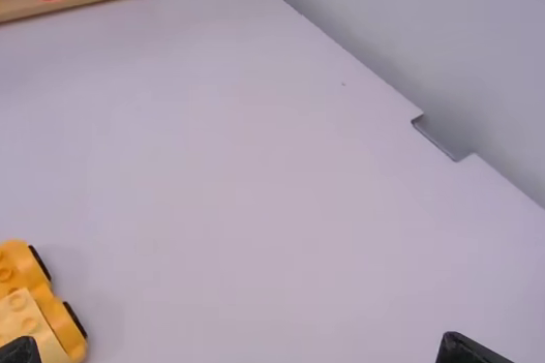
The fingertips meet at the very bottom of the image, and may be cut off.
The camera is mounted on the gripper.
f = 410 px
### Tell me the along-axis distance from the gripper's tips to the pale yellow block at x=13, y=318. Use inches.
3.9in

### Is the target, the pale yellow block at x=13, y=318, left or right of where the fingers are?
left

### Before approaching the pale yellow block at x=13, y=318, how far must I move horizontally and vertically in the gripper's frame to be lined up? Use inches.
4.8in to the left and 2.9in down

